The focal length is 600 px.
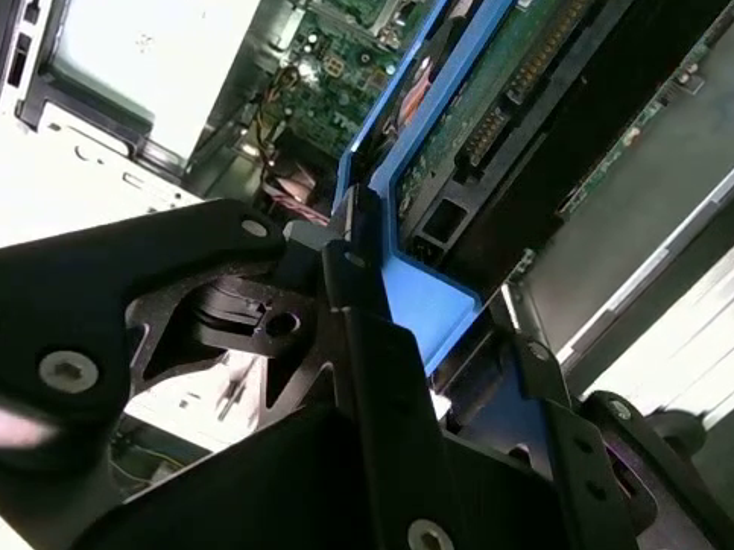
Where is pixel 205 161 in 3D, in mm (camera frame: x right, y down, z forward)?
(-94, -66, 356)

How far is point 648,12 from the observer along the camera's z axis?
0.10m

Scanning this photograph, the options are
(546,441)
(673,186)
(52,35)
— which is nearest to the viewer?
(546,441)

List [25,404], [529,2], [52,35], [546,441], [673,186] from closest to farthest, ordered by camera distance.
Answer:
[25,404]
[546,441]
[529,2]
[52,35]
[673,186]

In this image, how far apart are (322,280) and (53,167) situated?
9.99 inches

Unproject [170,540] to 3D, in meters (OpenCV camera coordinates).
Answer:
(-0.020, 0.027, 0.060)

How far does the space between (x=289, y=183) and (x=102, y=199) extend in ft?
0.33

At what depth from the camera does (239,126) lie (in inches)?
16.84

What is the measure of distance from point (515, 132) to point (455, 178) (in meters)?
0.02

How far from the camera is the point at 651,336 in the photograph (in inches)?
21.03

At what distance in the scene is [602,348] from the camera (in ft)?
1.10

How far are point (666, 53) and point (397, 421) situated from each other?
8.2cm

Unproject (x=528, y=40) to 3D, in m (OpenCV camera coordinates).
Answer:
(0.032, -0.046, 0.119)

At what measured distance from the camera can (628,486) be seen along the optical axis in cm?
10.9

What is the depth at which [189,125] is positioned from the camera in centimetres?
30.4

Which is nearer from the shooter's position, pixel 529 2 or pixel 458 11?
pixel 529 2

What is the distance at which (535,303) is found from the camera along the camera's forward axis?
437mm

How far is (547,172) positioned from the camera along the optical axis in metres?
0.12

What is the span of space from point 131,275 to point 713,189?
298mm

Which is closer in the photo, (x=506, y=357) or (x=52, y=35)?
(x=506, y=357)

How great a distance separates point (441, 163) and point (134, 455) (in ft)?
6.04

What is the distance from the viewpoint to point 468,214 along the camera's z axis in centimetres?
12.9
